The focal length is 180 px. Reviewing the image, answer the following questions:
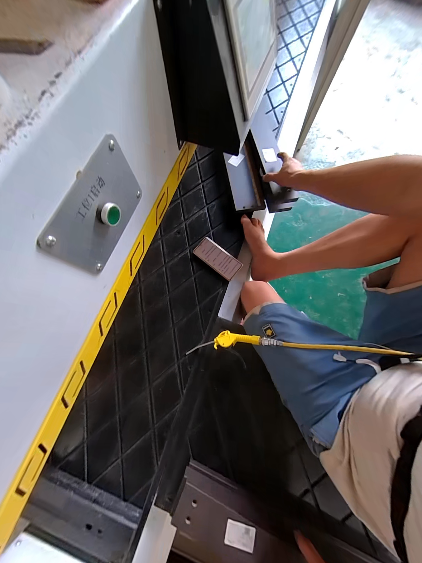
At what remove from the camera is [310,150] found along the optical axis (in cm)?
168.9

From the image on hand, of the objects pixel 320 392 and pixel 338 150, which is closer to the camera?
pixel 320 392

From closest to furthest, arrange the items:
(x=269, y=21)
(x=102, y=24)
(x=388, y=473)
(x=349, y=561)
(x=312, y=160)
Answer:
(x=102, y=24)
(x=388, y=473)
(x=269, y=21)
(x=349, y=561)
(x=312, y=160)

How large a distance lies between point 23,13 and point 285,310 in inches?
23.90

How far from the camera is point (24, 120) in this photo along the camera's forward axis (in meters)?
0.138

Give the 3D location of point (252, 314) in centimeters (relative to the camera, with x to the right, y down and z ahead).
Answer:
(12.1, 9.6, 51.3)

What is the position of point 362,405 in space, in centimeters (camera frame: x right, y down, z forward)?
(27.1, 22.2, 31.8)

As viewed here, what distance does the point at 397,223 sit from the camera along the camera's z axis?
1.236 ft

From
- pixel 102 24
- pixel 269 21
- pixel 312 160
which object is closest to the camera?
pixel 102 24

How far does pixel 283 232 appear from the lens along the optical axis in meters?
1.578

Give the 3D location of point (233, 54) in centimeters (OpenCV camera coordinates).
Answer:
(3.3, -33.2, 25.9)

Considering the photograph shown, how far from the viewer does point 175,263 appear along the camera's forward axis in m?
0.604

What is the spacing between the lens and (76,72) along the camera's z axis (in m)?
0.154

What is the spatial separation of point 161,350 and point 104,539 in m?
0.410

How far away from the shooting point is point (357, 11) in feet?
3.248

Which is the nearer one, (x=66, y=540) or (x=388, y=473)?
(x=388, y=473)

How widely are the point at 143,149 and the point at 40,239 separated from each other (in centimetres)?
23.9

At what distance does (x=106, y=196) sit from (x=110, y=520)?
0.699m

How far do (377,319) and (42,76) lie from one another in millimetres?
667

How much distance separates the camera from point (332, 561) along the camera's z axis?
1.252 ft

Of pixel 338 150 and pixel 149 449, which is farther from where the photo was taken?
pixel 338 150

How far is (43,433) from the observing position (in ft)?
0.873

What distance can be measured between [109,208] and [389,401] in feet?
1.644
